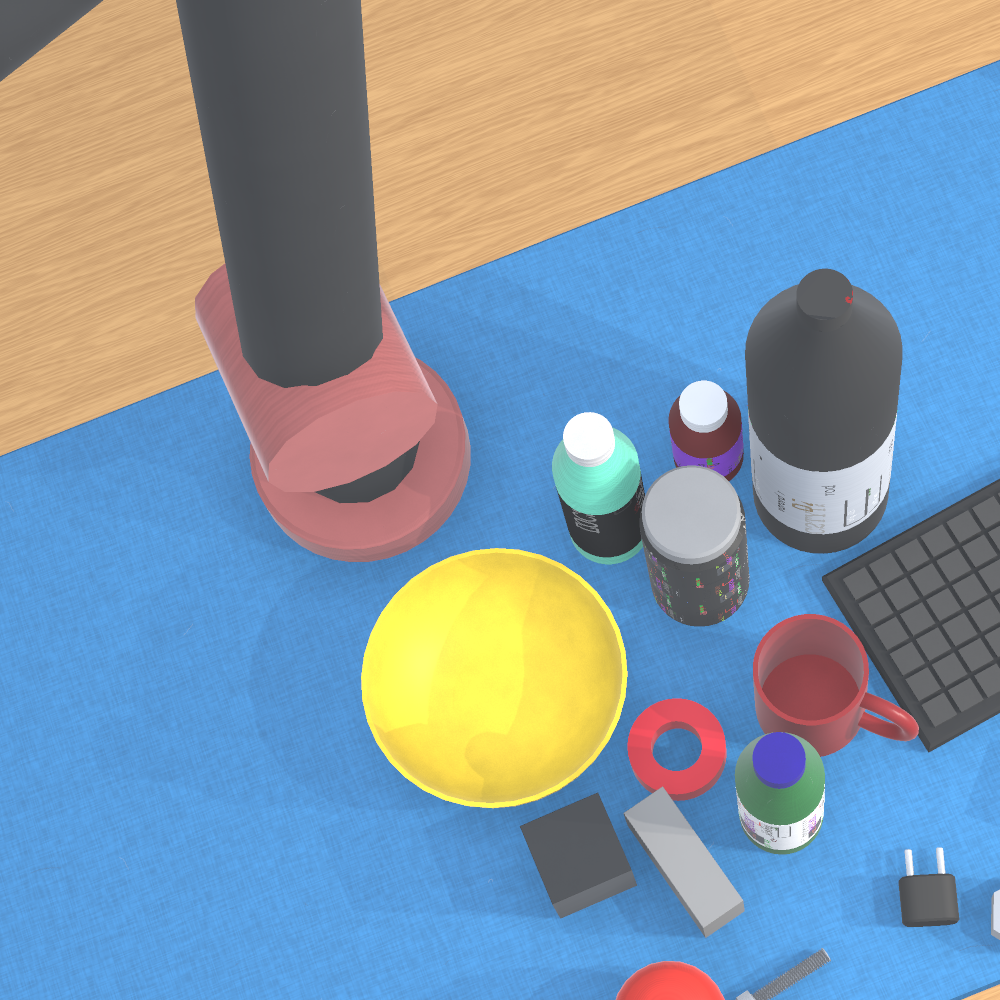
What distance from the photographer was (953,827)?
4.870 ft

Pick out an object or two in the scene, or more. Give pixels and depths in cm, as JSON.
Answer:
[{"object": "bolt", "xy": [788, 977], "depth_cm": 145.4}, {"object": "charger", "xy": [928, 895], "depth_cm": 145.1}]

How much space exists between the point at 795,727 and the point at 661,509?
0.155 meters

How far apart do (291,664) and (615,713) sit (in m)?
0.229

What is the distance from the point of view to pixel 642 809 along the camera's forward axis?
1472mm

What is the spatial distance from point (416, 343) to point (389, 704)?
0.863 ft

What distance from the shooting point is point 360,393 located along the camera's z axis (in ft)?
4.524

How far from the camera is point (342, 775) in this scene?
5.058ft

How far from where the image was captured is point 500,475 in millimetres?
1597

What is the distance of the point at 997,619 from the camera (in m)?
1.507

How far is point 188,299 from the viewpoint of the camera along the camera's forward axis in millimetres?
2713

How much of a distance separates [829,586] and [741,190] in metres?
0.294

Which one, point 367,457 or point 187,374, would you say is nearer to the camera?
point 367,457

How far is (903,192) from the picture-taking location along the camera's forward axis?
1630mm

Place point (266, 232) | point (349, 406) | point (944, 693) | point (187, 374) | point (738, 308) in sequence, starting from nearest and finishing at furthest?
point (266, 232), point (349, 406), point (944, 693), point (738, 308), point (187, 374)

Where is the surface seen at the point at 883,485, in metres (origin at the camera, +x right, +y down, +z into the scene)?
(0.238, -0.009, 1.490)

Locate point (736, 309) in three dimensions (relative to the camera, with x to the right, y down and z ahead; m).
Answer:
(0.159, -0.128, 1.616)

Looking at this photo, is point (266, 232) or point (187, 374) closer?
point (266, 232)
